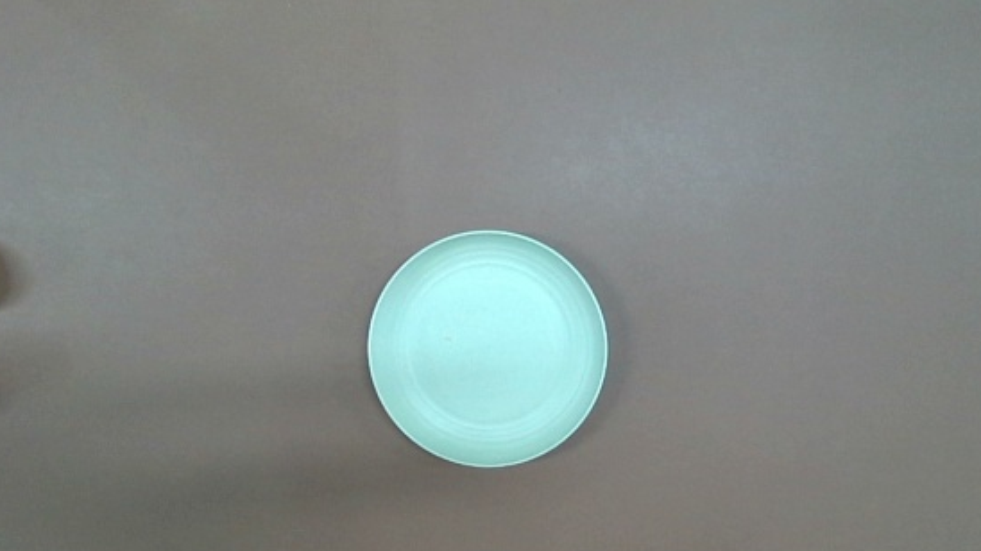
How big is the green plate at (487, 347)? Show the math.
Physical size ≈ 22.5 cm
Edge pixels: (367, 349), (607, 349)
Size in pixels = 607 - 367 = 240 px
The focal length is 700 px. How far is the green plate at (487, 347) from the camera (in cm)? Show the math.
Depth = focal length · physical size / size in pixels = 700 · 22.5 / 240 = 65.6 cm
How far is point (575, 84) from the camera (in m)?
0.634
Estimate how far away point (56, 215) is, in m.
0.660
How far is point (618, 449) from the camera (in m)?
0.678
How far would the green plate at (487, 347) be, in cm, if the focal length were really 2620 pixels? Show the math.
Depth = focal length · physical size / size in pixels = 2620 · 22.5 / 240 = 245.6 cm
